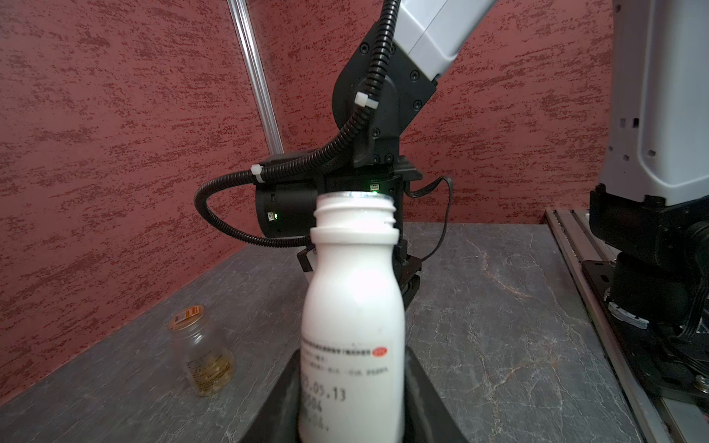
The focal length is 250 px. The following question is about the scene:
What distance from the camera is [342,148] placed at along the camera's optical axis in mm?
175

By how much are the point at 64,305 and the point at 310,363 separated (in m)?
0.59

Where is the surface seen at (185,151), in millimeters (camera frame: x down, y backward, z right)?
(-150, -582, -388)

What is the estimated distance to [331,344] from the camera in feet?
0.23

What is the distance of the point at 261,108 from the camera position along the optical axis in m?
0.76

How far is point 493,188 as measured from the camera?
1.945ft

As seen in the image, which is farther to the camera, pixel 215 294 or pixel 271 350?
pixel 215 294

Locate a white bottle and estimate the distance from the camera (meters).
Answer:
(353, 306), 0.069 meters

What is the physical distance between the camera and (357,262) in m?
0.07

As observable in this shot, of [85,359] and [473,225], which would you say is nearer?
[85,359]

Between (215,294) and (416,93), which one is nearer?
(416,93)

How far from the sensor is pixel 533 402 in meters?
0.23

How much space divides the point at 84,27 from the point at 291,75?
1.356 ft

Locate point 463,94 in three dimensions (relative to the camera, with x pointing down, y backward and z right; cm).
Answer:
(-25.9, -54.9, 24.7)

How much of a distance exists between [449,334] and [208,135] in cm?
66.8

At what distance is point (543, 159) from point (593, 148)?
0.261 ft

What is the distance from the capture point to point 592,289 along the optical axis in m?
0.33

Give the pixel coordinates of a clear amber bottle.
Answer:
(201,349)

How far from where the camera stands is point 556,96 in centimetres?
48.4
